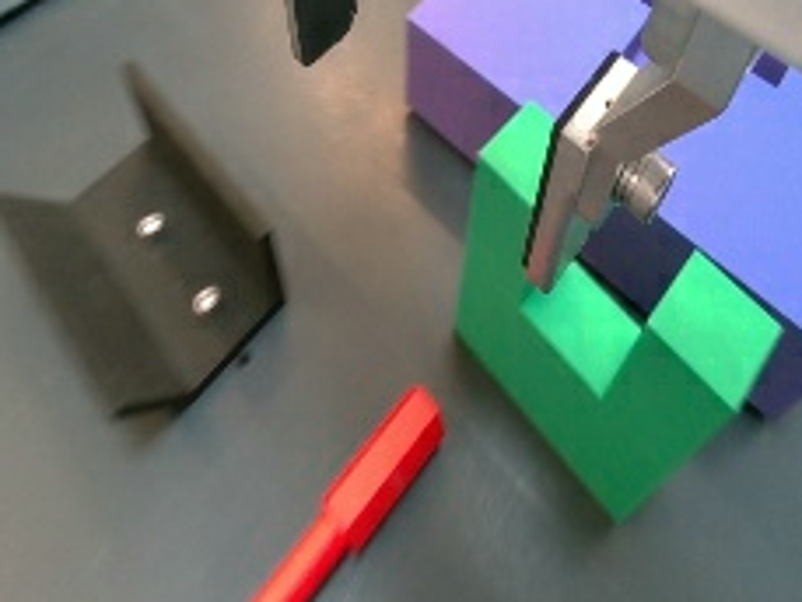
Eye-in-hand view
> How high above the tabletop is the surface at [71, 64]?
Roughly 0.000 meters.
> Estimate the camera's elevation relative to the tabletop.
Roughly 0.246 meters.
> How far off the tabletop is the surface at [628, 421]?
Roughly 0.057 meters.
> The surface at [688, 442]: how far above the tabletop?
Roughly 0.074 meters.
